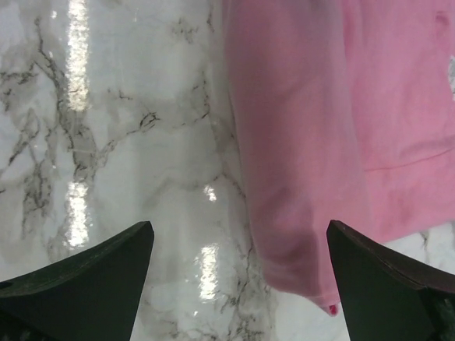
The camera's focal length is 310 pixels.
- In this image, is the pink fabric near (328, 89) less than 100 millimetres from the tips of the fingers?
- yes
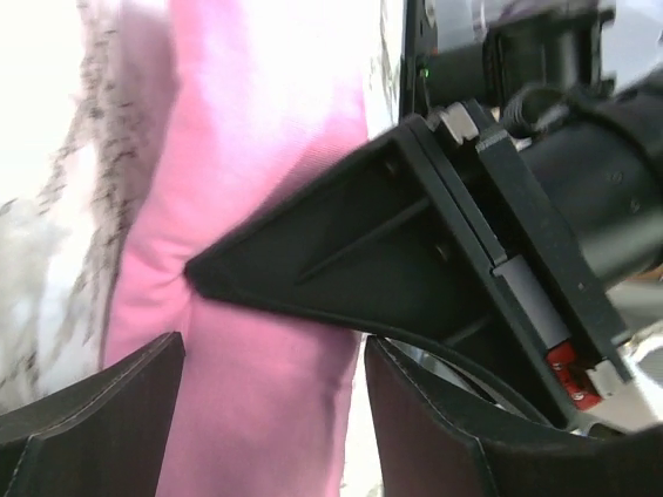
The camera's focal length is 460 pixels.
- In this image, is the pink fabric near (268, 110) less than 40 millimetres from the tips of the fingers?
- no
